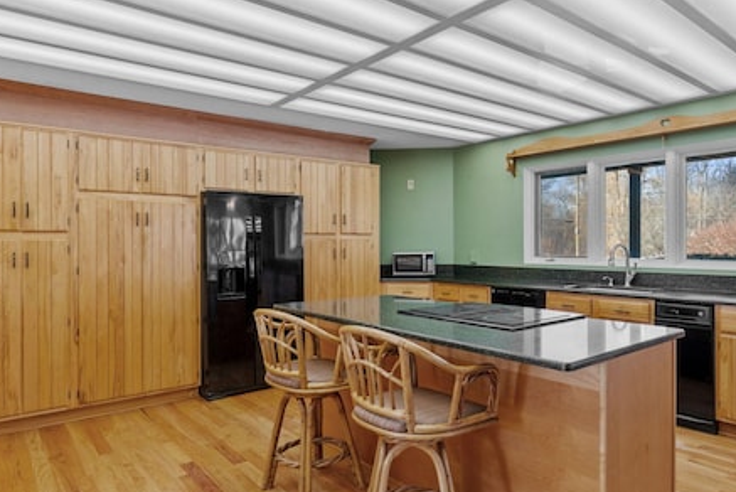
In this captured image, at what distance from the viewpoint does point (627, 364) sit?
1855 millimetres

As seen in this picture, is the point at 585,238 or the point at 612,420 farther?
the point at 585,238

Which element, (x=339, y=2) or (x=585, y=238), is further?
(x=585, y=238)

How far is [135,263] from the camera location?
4.22 m

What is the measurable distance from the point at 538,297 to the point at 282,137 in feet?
9.39

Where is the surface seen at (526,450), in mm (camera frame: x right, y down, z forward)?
(636, 816, 2036)

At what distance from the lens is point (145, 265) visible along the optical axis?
4.27 metres

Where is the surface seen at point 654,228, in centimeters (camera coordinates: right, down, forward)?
(254, -16, 442)

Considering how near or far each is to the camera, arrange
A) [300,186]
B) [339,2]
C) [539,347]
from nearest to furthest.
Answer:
[539,347]
[339,2]
[300,186]

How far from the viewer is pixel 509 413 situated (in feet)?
6.89

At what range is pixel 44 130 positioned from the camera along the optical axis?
12.7 feet

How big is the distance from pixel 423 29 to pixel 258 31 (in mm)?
866

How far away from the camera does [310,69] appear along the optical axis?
11.0ft

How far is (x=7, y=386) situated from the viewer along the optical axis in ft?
12.1

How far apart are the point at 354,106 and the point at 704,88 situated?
103 inches

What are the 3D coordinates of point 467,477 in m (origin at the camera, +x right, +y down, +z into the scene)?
(0.45, 1.04, 2.30)

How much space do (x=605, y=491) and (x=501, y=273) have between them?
3944mm

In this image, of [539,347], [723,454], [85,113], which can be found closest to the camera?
[539,347]

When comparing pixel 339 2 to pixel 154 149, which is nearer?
pixel 339 2

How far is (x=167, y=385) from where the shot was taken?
14.2 feet

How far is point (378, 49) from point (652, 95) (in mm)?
2250

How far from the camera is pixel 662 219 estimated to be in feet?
14.3

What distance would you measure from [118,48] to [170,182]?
4.95 feet
